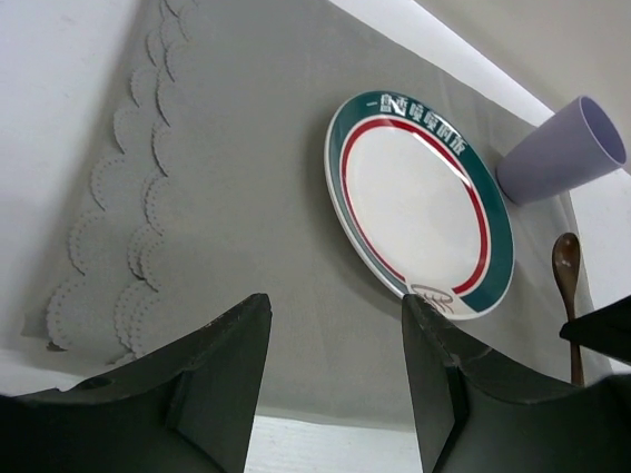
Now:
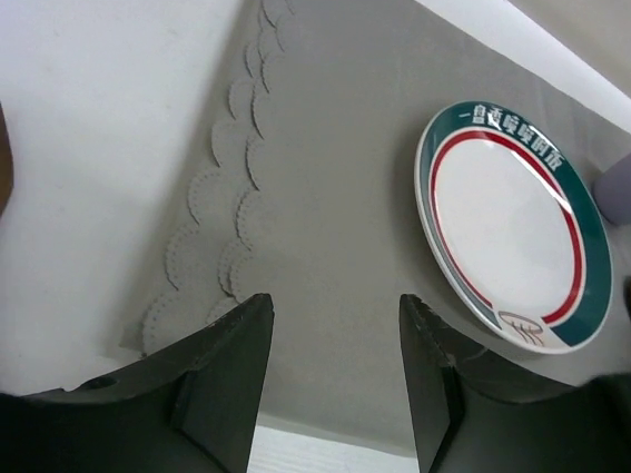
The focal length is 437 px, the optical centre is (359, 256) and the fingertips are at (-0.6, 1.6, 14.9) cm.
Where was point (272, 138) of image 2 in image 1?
[179, 125]
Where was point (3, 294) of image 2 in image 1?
out of view
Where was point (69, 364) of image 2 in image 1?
out of view
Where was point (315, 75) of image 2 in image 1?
[222, 64]
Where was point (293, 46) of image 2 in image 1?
[197, 35]
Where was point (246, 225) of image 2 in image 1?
[156, 210]
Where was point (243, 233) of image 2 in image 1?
[152, 218]
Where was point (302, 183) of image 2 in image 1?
[212, 169]
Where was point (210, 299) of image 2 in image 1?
[120, 283]
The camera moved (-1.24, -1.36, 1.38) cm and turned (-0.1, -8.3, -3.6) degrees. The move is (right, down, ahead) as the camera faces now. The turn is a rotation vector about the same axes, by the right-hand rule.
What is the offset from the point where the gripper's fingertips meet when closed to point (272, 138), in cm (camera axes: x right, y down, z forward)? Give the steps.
Same point in image 1: (179, 125)
Lens distortion: small
Corrected for the turn = (179, 125) rotated by (0.1, 8.3, 3.6) degrees = (257, 122)
Shift in y = 122 - 138 = -16 px
Pixels from centre = 122 - 256 = -134 px
Depth = (focal length × move down - pixels from centre × move ahead) / shift = (437 × (-1.36) - (-134) × 1.38) / (-16) = (-594.32 - (-184.92)) / (-16) = -409.4 / (-16) = 25.6 cm
Right of the camera = (x - centre x) × depth / focal length = (272 - 359) × 25.6 / 437 = -5.1 cm
Down from the camera = (y - centre y) × depth / focal length = (138 - 256) × 25.6 / 437 = -6.9 cm
Offset = (right, down, depth) - fingertips = (-5.1, -6.9, 25.6) - (-0.6, 1.6, 14.9) = (-4.5, -8.5, 10.7) cm
Between the fingers? no
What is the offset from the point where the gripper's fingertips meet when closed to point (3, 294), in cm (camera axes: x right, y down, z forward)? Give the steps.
Same point in image 1: out of view, so can't triangulate
Depth ≈ 17.7 cm
Right of the camera ≈ -14.6 cm
Down from the camera ≈ 1.5 cm
Offset = (right, down, depth) - fingertips = (-14.6, 1.5, 17.7) - (-0.6, 1.6, 14.9) = (-14.0, -0.1, 2.8) cm
Between the fingers? no
